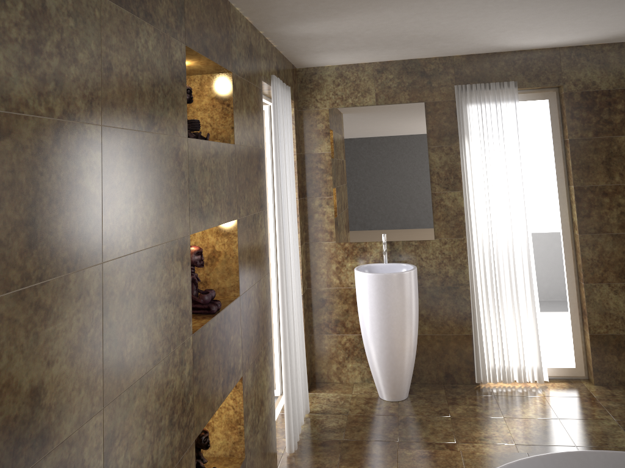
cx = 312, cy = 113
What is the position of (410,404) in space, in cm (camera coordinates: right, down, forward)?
(68, 202, 364)

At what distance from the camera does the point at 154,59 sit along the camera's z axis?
1744 mm

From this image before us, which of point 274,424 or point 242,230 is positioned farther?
point 274,424

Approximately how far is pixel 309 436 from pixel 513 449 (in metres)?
1.20

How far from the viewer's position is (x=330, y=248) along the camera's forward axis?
13.8ft

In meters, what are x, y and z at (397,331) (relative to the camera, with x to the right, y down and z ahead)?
(0.59, 1.52, 3.65)

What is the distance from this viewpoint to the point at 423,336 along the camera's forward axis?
4.02 metres

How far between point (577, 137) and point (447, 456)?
95.3 inches

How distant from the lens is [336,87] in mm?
4326

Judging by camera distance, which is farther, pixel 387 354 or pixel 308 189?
pixel 308 189

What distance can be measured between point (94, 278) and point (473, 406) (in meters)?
3.19

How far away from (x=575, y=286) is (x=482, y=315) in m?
0.76

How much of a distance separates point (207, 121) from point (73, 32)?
131 cm

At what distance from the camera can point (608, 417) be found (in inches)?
131

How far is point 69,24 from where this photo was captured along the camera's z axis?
1293mm

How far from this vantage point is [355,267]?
156 inches

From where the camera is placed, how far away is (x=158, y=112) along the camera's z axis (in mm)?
1752

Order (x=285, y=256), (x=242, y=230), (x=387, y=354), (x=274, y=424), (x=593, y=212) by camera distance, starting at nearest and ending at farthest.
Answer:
(x=242, y=230), (x=274, y=424), (x=285, y=256), (x=387, y=354), (x=593, y=212)

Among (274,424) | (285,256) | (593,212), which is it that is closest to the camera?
(274,424)

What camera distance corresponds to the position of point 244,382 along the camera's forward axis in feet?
8.06

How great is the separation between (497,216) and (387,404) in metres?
1.56

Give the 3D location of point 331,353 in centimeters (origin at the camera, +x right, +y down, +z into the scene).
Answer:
(15, 188, 412)

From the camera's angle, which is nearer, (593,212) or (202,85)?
(202,85)
